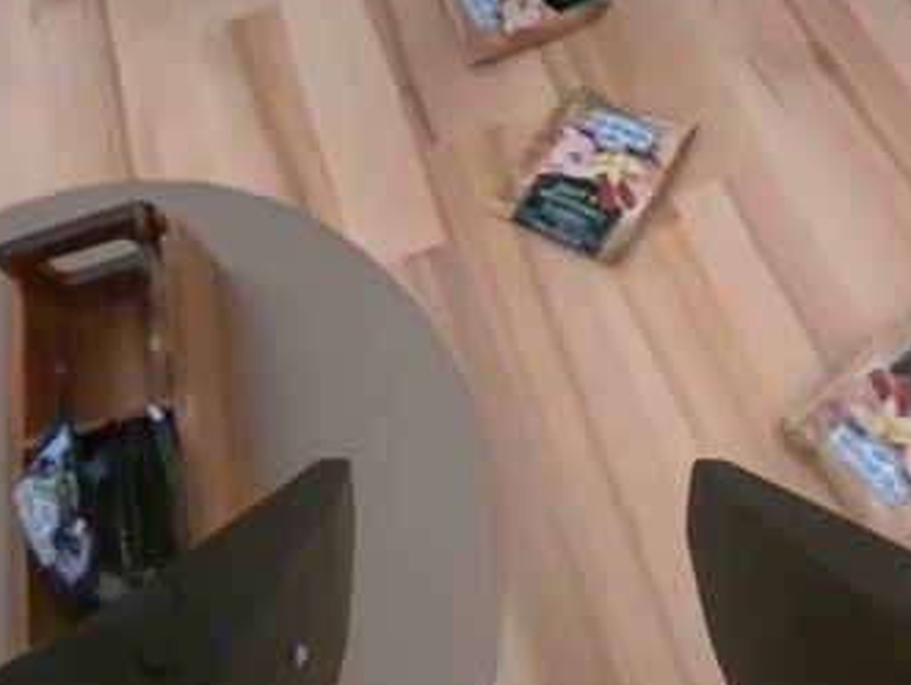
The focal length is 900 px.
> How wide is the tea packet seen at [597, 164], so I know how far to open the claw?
6.1 cm
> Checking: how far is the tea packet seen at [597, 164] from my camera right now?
39.3 cm
